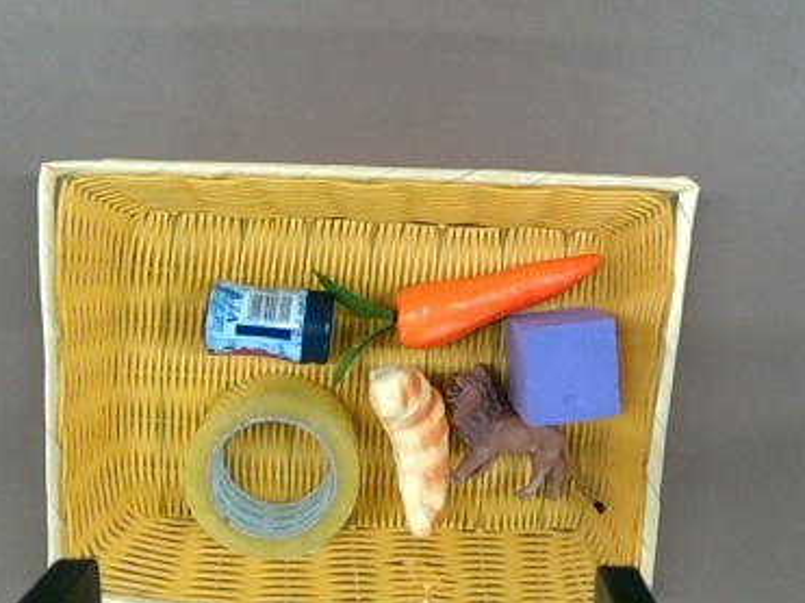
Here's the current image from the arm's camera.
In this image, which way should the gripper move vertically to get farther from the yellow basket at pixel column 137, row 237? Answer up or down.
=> down
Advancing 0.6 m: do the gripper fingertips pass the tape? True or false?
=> True.
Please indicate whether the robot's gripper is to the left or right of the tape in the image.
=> right
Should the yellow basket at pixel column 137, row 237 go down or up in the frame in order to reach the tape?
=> down
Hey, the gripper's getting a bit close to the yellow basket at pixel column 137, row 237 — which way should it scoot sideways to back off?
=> right
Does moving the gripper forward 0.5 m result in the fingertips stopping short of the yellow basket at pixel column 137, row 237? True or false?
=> False.
